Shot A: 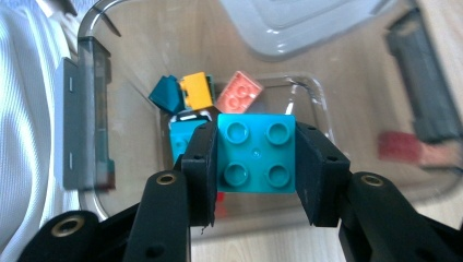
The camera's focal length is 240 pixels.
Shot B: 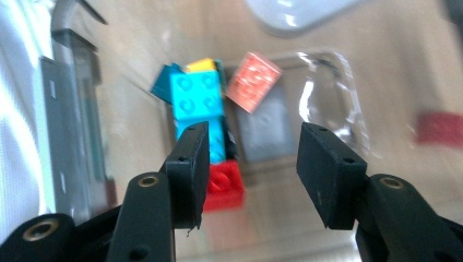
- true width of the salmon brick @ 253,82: 34mm.
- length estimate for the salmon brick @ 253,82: 50mm.
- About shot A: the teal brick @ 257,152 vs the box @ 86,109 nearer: The teal brick.
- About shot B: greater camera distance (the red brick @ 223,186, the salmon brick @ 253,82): The salmon brick.
